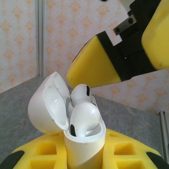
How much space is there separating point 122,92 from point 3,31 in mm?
633

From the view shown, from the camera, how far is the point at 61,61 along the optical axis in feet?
2.676

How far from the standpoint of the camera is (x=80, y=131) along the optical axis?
64 millimetres

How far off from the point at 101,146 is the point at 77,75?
7.5cm

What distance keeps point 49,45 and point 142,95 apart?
1.902 feet

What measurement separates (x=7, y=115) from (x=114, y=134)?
1.787 feet

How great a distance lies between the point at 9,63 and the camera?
66.9cm

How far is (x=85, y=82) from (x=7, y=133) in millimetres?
434

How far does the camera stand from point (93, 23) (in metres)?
0.666

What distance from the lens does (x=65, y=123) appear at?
0.212 ft

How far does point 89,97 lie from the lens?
0.093 metres

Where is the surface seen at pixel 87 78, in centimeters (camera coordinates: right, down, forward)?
(0.3, -0.6, 13.3)

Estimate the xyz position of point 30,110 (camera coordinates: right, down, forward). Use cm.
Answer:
(-2.4, 1.2, 6.0)

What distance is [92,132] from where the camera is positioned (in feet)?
0.216

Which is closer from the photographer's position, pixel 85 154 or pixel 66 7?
pixel 85 154

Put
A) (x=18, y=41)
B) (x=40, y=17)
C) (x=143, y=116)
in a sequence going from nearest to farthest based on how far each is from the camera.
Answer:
(x=143, y=116) < (x=18, y=41) < (x=40, y=17)

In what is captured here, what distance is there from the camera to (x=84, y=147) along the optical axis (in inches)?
2.36

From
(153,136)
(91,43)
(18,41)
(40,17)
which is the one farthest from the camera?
(40,17)

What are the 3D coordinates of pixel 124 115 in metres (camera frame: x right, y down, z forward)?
(0.177, 0.138, 0.615)

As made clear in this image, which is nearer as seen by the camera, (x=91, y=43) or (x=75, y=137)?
(x=75, y=137)

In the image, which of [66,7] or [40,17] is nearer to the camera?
[66,7]

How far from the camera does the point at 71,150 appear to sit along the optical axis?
0.062m
